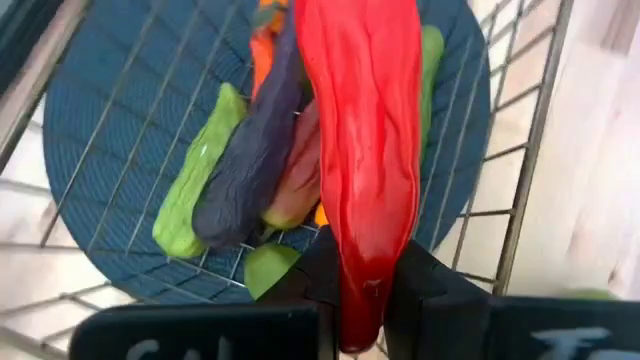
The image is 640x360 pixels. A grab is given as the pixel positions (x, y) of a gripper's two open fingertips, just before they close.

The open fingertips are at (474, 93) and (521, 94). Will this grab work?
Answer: Yes

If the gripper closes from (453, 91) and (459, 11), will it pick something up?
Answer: No

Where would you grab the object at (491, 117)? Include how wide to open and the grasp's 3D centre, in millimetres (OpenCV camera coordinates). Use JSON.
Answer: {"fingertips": [[470, 91], [526, 98]], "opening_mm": 44, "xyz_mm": [138, -70, 254]}

